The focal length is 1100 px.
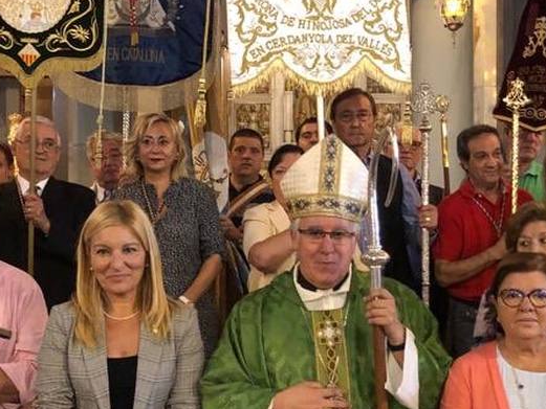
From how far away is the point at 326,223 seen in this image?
355 cm

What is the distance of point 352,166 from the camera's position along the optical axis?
141 inches

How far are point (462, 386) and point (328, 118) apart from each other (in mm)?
3192

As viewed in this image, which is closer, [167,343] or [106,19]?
[167,343]

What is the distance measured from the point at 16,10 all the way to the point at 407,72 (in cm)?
181

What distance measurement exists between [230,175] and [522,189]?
163 centimetres

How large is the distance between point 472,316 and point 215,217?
129 centimetres

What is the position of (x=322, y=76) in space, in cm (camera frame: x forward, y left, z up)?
(478, -21, 55)

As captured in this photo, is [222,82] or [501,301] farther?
[222,82]

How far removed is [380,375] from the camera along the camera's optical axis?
137 inches

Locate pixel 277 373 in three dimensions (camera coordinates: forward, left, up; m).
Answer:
(3.60, -0.01, -0.56)

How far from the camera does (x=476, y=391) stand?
10.9 ft

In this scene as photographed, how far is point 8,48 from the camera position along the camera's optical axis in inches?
201

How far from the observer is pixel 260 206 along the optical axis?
473 centimetres

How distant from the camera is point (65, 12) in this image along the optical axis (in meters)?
5.12

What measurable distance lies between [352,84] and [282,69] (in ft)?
1.21

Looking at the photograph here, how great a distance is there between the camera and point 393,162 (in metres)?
5.13

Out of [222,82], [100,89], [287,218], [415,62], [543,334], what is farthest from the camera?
[415,62]

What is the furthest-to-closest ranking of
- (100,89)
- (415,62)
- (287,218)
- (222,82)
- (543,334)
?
1. (415,62)
2. (222,82)
3. (100,89)
4. (287,218)
5. (543,334)

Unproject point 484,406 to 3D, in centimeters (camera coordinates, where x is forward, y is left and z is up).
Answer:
(332, -64, -61)

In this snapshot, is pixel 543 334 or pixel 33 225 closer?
pixel 543 334

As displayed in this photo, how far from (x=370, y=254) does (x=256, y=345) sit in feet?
1.77

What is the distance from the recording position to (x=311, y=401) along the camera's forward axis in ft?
11.3
